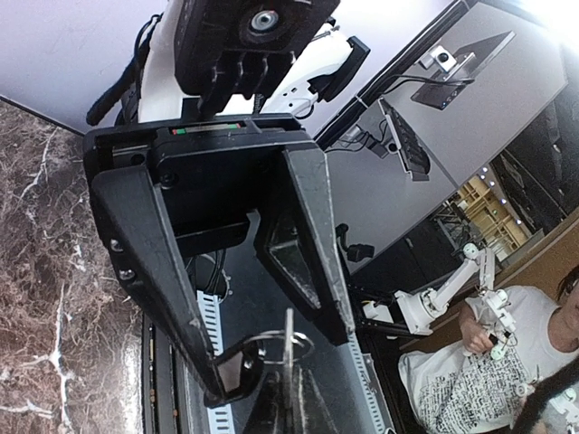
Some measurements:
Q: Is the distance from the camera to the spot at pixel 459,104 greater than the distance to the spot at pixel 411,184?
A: no
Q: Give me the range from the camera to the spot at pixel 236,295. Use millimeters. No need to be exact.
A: 534
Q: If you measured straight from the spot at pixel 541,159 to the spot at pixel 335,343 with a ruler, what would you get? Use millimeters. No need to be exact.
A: 5374
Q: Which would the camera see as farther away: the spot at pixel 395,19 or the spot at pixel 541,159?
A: spot at pixel 541,159
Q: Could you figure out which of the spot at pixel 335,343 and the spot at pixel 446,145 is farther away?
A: spot at pixel 446,145
